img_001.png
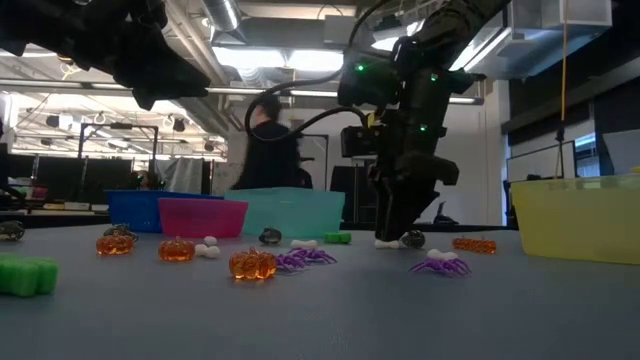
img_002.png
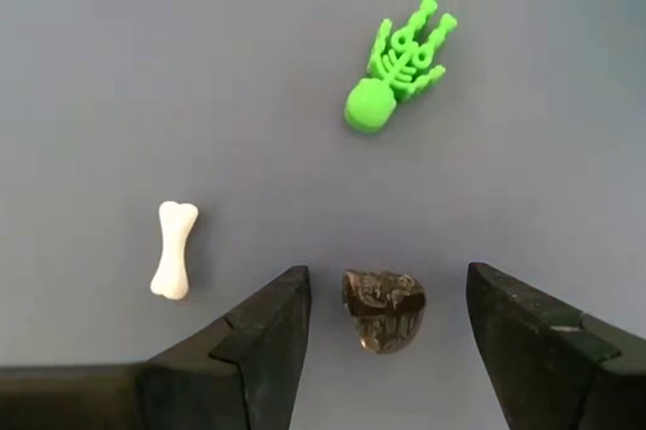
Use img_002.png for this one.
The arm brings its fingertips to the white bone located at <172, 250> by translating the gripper 0.055 meters left, 0.013 meters up and 0.003 meters back.
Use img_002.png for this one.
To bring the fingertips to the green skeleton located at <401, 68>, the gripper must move 0.002 meters right, 0.057 meters up and 0.007 meters forward.
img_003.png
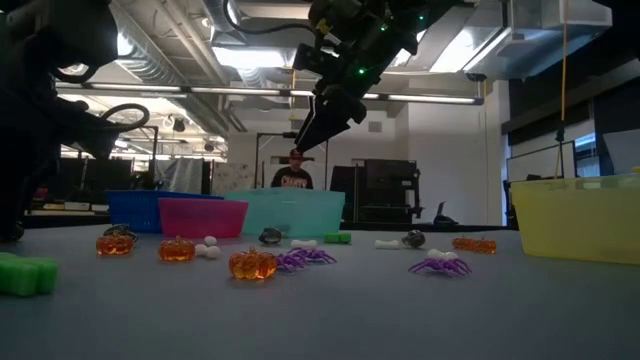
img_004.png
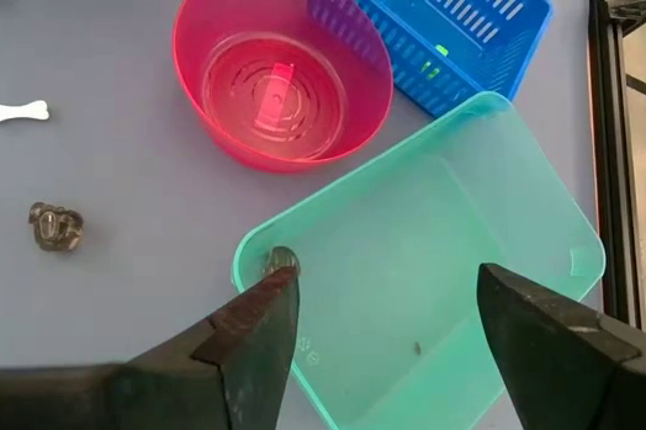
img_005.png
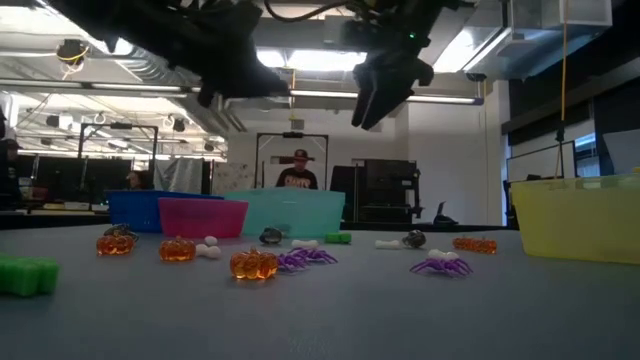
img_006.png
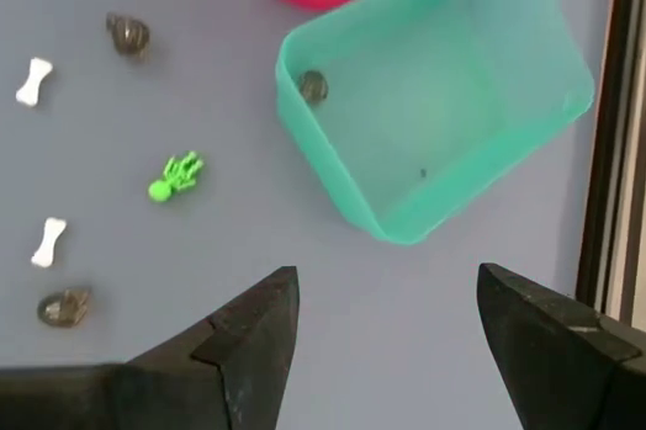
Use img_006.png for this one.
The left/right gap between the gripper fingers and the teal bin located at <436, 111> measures 0.055 meters right.
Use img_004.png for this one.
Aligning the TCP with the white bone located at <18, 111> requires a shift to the left.
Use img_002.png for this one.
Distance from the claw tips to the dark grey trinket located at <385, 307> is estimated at 0.011 meters.
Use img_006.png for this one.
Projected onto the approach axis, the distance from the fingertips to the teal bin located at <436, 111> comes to 0.213 meters.
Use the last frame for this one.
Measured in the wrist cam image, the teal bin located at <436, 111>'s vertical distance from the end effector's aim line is 0.028 meters up.
